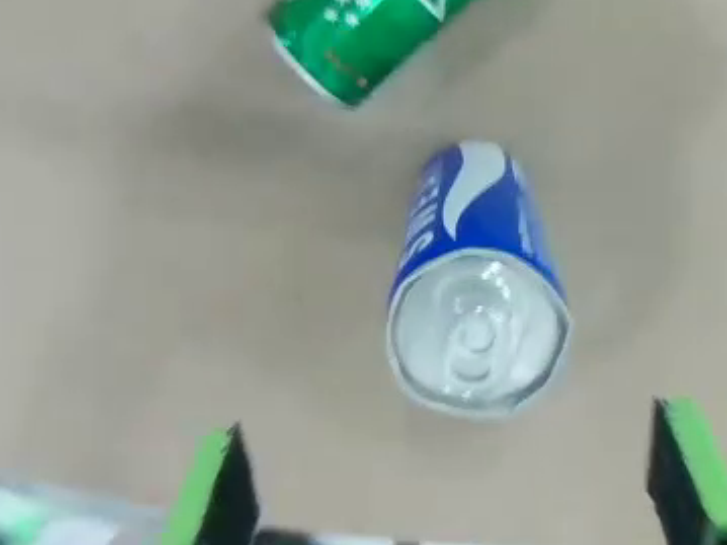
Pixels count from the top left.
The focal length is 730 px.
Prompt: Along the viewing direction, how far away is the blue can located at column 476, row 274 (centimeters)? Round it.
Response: Roughly 19 centimeters from the viewpoint.

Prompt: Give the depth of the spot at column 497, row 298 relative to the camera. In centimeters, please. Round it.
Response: I'd estimate 19 centimeters.

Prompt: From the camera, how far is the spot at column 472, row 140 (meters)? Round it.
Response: The spot at column 472, row 140 sits about 0.31 meters away.

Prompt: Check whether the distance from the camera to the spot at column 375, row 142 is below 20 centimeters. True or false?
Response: False

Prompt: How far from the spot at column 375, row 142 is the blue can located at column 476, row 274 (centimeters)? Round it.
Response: About 14 centimeters, straight-line.

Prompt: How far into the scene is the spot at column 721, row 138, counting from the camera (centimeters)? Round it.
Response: It's about 29 centimeters away.

